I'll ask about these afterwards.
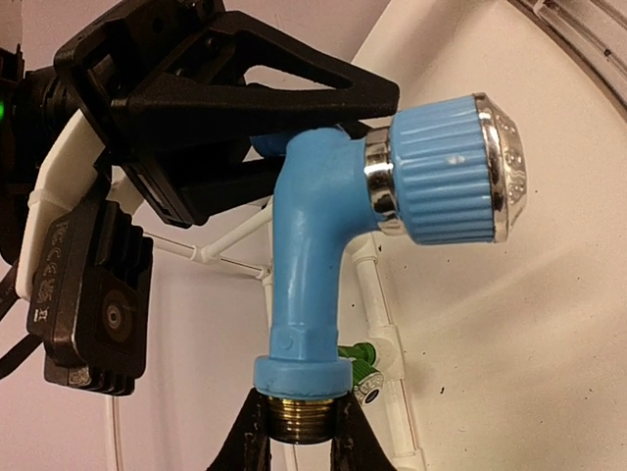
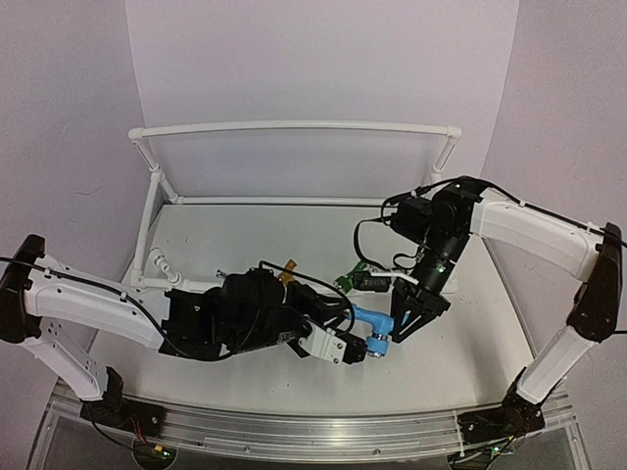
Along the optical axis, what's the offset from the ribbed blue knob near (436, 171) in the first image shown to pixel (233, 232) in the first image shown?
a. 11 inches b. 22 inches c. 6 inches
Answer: b
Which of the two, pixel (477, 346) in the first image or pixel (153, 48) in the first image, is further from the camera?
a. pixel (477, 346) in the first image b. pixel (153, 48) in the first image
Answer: a
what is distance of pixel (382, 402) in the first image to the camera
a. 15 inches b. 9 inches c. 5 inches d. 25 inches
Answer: a
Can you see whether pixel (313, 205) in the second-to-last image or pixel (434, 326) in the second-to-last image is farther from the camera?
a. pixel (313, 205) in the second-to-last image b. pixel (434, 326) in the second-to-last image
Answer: b
